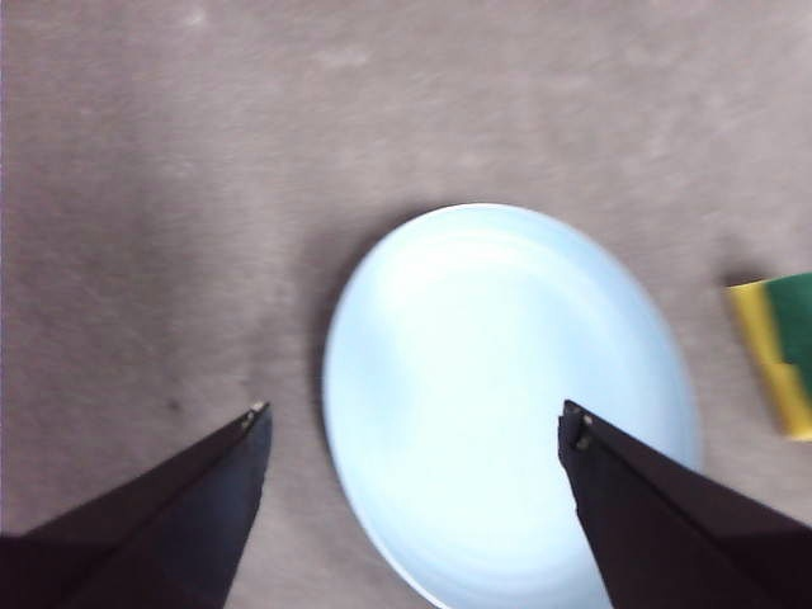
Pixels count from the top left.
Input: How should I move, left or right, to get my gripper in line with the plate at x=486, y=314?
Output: right
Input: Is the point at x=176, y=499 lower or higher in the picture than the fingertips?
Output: lower
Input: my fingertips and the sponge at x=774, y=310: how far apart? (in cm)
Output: about 33.2cm
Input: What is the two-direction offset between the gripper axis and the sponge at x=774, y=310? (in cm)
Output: right by 23.0cm; down by 6.1cm
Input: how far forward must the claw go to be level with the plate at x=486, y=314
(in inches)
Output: about 7.0in
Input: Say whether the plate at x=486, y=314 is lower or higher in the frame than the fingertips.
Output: higher
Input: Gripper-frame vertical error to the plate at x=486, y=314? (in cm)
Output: down by 4.3cm
